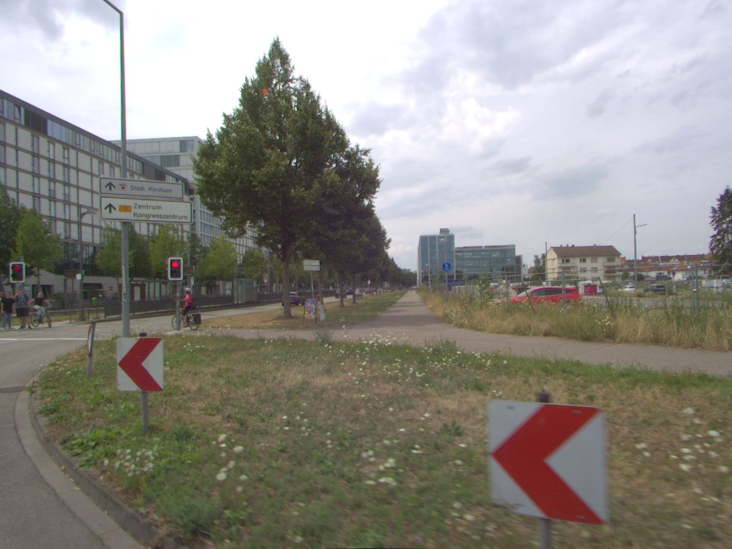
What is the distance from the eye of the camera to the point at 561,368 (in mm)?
7983

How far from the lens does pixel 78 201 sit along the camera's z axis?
7653 centimetres

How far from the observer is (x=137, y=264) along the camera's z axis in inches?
2674

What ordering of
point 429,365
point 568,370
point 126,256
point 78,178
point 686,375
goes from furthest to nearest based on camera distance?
point 78,178 → point 126,256 → point 429,365 → point 568,370 → point 686,375

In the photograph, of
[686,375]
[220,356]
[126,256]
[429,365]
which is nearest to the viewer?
[686,375]

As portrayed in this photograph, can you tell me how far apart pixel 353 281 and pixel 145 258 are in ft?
117

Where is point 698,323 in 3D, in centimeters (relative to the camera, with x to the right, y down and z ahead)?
(820, 116, 1090)

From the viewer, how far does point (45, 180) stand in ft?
229

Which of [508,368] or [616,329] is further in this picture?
[616,329]

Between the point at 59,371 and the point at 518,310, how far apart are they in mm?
12881

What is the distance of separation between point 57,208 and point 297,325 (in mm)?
70134

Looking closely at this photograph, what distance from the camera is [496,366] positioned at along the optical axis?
841 cm

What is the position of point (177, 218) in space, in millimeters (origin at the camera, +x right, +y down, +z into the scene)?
(-5772, -1639, 13888)

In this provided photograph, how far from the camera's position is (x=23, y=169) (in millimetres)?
66053

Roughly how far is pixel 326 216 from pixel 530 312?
11.6m

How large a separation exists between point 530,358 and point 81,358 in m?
9.54

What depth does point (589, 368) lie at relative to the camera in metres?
8.19

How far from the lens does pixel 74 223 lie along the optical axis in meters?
75.5

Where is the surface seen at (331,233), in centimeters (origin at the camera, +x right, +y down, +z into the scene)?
(-165, -193, 2186)

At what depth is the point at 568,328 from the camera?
13.0 metres

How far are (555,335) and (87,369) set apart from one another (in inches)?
460

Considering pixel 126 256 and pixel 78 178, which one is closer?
pixel 126 256
